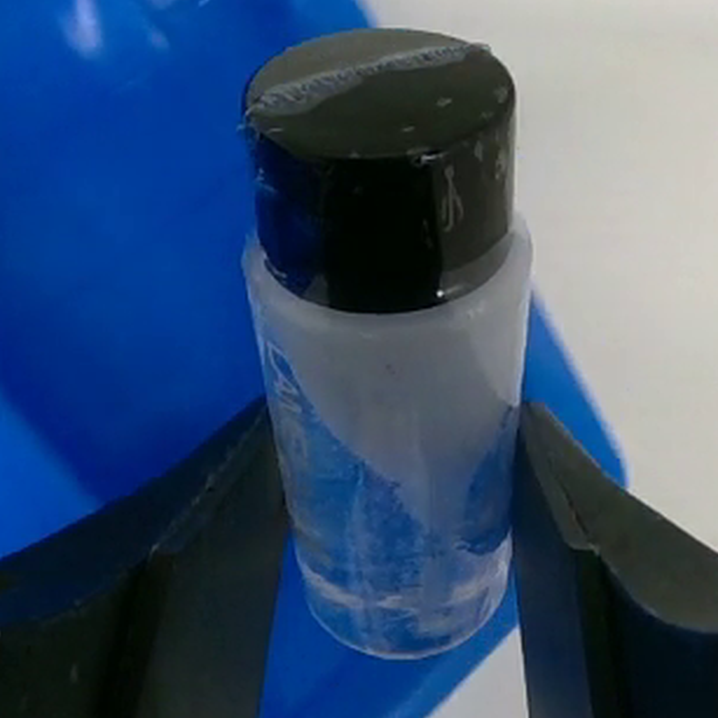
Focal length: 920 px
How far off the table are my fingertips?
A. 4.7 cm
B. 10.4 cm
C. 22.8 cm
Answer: B
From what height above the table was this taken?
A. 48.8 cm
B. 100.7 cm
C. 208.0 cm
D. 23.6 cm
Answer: D
